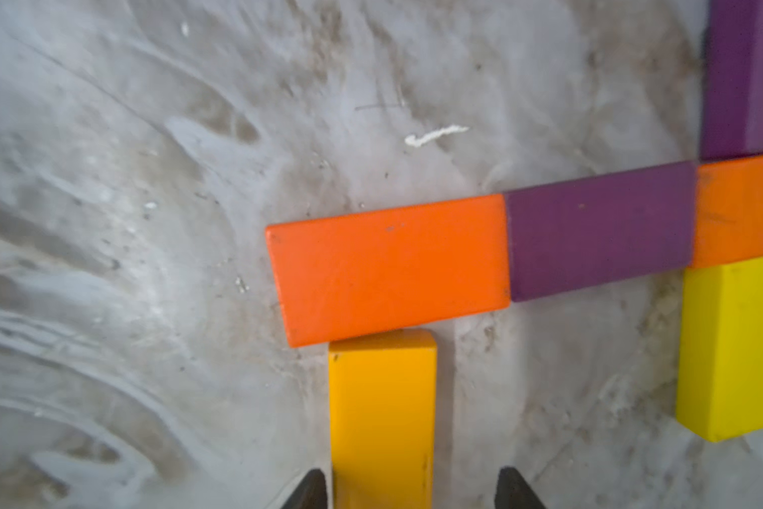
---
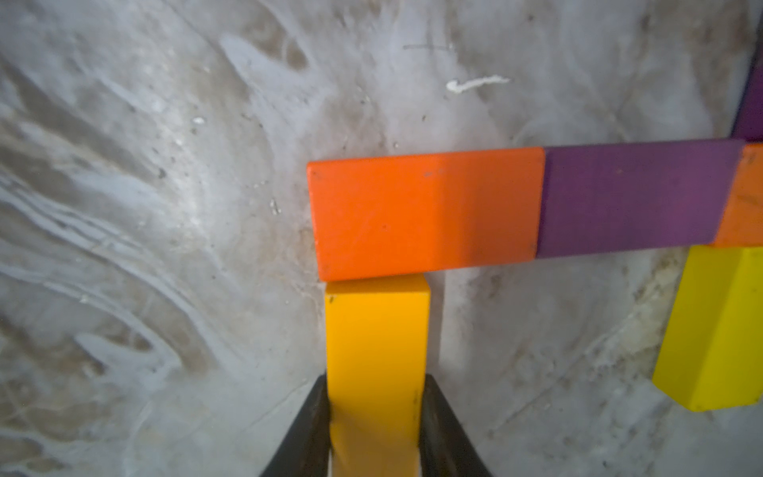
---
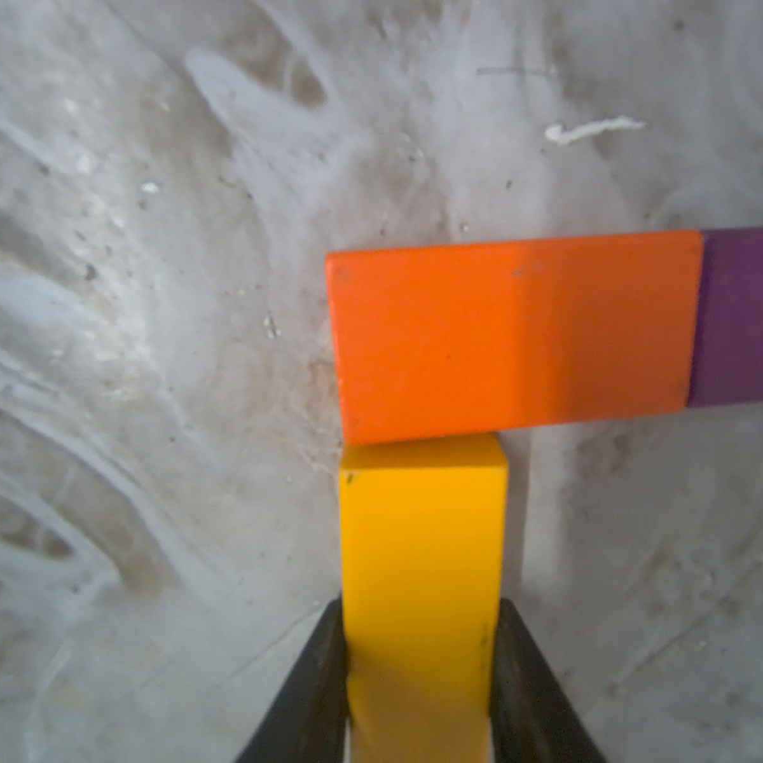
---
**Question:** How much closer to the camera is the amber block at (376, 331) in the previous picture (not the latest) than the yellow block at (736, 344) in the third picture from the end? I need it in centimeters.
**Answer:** 3.7

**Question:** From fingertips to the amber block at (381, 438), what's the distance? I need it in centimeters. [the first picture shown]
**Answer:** 1.6

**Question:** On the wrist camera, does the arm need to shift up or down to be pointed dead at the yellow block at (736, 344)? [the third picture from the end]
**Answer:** up

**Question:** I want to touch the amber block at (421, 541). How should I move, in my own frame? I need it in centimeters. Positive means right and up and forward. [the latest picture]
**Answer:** -0.1, 3.0, -0.7

